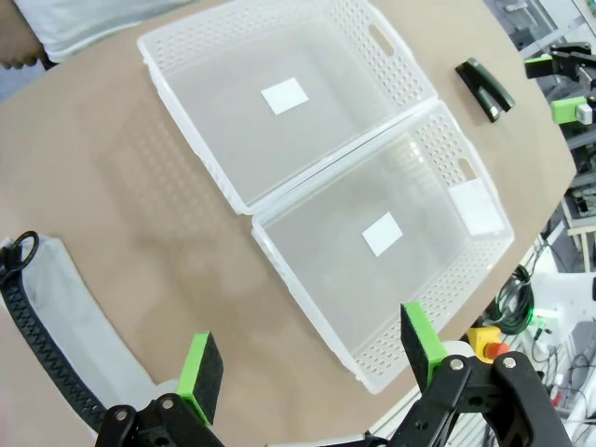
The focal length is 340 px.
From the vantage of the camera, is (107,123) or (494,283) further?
(494,283)

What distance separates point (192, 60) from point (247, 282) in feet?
0.87

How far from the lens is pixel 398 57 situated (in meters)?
0.38

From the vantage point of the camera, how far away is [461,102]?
496 mm

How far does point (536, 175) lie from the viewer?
55.0cm

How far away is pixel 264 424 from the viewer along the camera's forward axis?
33.4 centimetres

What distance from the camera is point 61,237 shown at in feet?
0.95

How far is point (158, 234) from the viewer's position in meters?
0.33

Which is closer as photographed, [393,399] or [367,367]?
[367,367]

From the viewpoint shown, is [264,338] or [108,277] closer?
[108,277]

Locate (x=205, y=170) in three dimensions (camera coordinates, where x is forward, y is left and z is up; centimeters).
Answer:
(35.1, 10.1, 6.3)

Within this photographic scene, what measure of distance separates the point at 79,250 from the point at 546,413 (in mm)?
374

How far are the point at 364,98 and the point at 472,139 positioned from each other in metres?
0.21

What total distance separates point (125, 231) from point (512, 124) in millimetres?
664

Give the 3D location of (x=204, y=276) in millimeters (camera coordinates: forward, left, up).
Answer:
(337, 98, -48)

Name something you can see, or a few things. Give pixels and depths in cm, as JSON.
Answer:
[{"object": "black stapler", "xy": [483, 89], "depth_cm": 49.5}, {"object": "grey pouch", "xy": [70, 321], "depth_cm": 28.0}]

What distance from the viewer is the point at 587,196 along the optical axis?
178.4 centimetres

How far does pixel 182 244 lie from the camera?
33.4 centimetres
